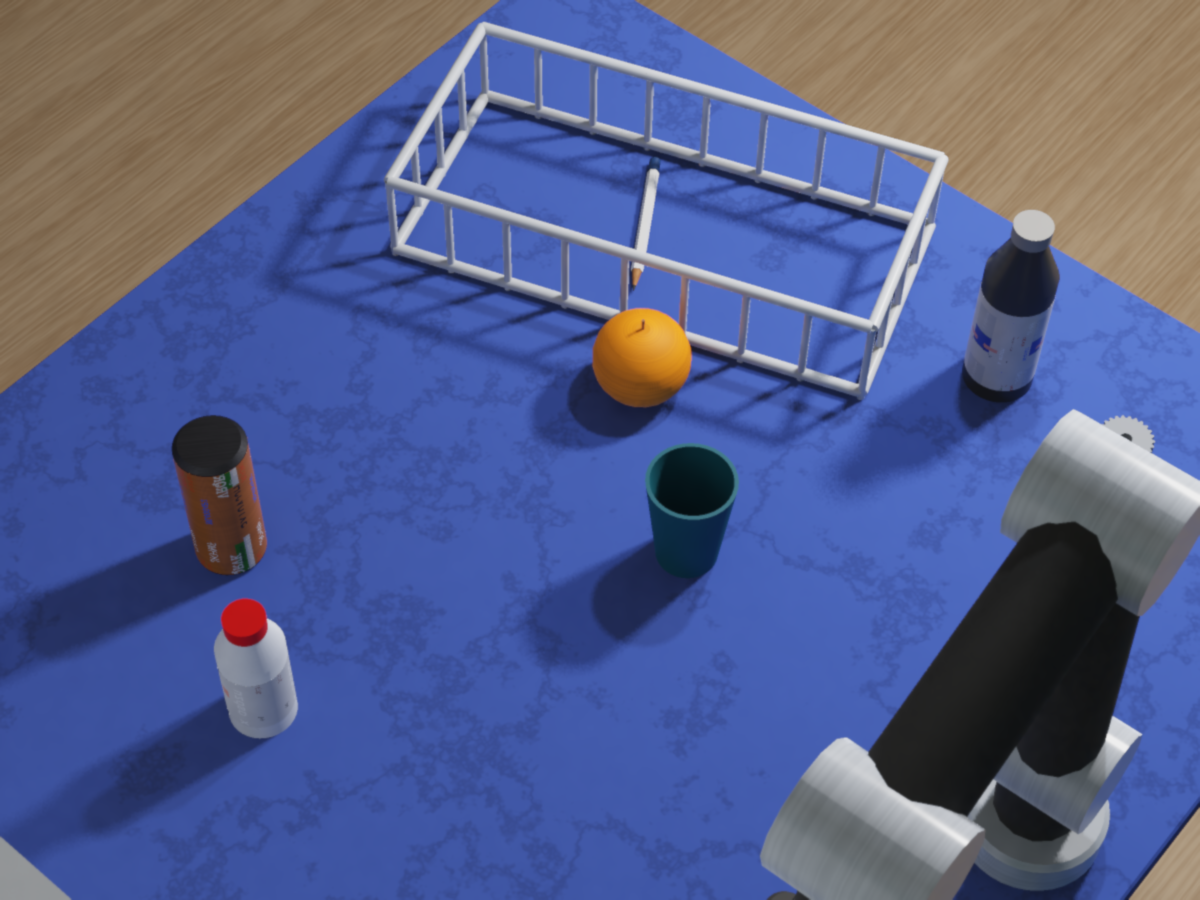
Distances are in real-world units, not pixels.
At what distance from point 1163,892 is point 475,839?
1162 mm

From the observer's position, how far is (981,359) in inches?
69.54

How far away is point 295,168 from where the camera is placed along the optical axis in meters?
1.93

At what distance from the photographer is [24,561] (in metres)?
1.70

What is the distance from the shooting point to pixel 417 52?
126.79 inches

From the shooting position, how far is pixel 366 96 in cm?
316.9

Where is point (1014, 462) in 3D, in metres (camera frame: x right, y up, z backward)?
(0.319, -0.010, -1.762)

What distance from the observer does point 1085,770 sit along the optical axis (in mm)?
1446

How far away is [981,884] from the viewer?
5.096ft

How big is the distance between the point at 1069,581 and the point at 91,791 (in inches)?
29.65

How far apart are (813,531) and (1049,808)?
33.0 cm

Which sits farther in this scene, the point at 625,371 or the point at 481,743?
the point at 625,371

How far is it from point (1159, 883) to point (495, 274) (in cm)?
111.7

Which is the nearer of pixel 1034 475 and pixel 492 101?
pixel 1034 475

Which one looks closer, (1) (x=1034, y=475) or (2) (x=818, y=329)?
(1) (x=1034, y=475)

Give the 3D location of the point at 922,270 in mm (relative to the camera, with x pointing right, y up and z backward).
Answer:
(264, 147, -1875)

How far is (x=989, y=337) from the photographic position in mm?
1742
